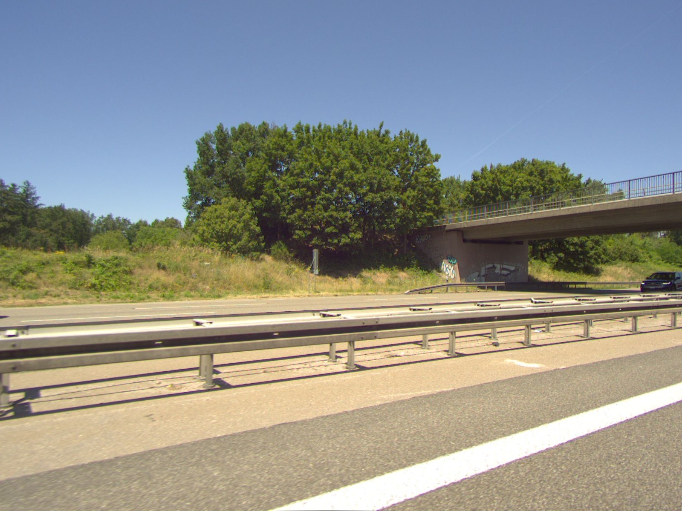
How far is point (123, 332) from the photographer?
13.3 ft

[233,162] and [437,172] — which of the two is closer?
[233,162]

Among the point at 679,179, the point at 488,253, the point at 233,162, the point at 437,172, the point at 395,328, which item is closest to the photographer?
the point at 395,328

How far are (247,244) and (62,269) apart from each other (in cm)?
1676

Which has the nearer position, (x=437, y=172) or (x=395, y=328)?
(x=395, y=328)

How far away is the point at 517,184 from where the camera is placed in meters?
54.6

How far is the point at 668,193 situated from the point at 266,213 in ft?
102

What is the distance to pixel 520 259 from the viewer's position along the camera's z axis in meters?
50.0

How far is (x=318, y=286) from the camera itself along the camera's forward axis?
31668 millimetres

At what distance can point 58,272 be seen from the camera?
2284 centimetres

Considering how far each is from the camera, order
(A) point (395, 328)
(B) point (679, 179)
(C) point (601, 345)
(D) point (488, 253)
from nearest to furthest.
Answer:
1. (A) point (395, 328)
2. (C) point (601, 345)
3. (B) point (679, 179)
4. (D) point (488, 253)

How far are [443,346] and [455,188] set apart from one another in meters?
66.6

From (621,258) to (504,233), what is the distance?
1127 inches

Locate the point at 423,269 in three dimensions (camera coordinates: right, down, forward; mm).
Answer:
(8420, 1374, 43435)

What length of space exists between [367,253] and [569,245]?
28.7 metres

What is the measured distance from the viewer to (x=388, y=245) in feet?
150

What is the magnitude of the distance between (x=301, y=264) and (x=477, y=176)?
30.7 meters

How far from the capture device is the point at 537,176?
55.2 m

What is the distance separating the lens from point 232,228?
35.9 m

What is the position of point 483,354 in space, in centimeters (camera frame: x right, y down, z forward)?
(226, 151, 671)

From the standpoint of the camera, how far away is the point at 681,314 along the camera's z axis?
1321 centimetres

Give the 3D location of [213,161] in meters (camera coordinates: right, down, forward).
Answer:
(-13.29, -9.37, 43.33)

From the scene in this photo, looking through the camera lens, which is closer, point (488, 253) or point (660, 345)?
point (660, 345)
